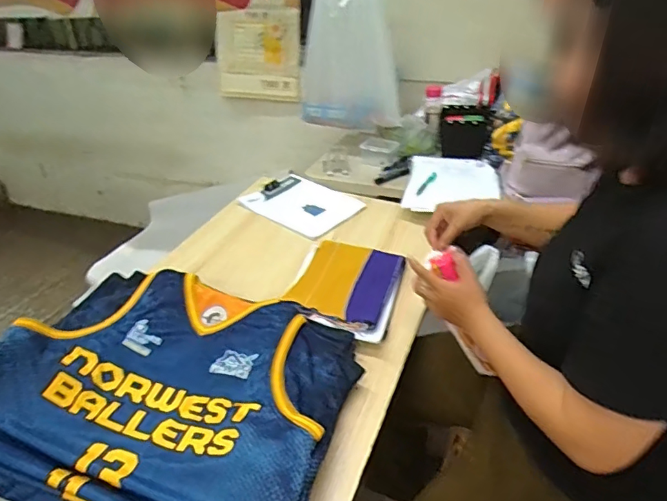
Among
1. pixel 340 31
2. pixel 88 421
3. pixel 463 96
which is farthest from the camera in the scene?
pixel 463 96

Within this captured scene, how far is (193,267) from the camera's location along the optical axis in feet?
3.636

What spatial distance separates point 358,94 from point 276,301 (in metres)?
0.761

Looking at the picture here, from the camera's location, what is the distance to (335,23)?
1352 millimetres

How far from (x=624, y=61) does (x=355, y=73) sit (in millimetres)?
949

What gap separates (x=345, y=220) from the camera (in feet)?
4.295

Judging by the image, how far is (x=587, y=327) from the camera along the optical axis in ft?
1.954

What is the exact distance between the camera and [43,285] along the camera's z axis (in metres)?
2.225

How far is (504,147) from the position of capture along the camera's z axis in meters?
1.384

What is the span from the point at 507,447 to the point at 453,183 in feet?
2.445

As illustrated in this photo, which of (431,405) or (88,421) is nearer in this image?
(88,421)

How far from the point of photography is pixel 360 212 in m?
1.339

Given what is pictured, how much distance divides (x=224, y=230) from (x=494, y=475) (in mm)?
798

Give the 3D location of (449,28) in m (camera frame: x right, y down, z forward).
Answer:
(0.373, -0.715, 1.630)

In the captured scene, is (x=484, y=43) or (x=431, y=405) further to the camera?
(x=484, y=43)

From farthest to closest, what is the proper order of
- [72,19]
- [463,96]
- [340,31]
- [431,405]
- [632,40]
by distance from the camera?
1. [72,19]
2. [463,96]
3. [340,31]
4. [431,405]
5. [632,40]

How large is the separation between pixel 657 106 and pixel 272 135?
1.703 meters

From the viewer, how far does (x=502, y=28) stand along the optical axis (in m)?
1.567

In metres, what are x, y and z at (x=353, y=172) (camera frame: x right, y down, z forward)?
(0.057, -0.224, 1.453)

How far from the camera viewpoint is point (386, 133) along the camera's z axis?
150.0cm

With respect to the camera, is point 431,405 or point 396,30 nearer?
point 431,405

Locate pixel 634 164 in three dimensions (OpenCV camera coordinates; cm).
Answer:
(33.7, -9.6, 56.6)

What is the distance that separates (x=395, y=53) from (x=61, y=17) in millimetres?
1410
